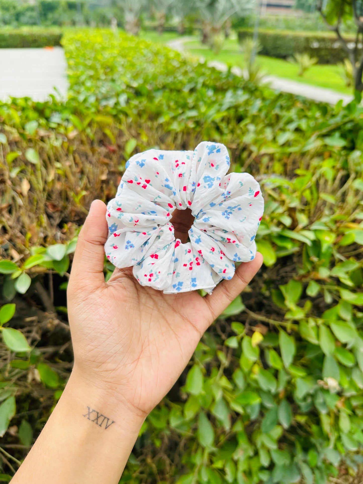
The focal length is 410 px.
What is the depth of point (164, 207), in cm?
27.3
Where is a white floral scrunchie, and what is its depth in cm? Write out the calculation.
Pixel: (206, 204)
Endpoints: (104, 246), (260, 191)
Apparent span = √((260 − 104)² + (246 − 191)²) = 165 px
True span ≈ 11.0 cm
Distance from the camera = focal length × true span ÷ apparent span = 410 × 11.0 ÷ 165 = 27.3 cm
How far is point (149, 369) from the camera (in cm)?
27.4
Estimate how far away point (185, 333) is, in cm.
28.2
